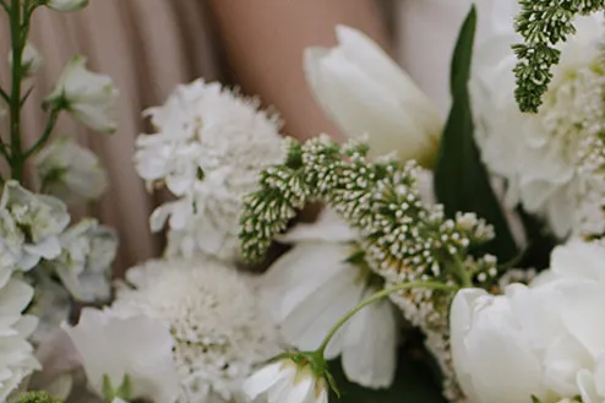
the green foliage leaf located at (x=467, y=153) span: 100 mm
the green foliage leaf located at (x=467, y=153) distance to camera: 1056 mm
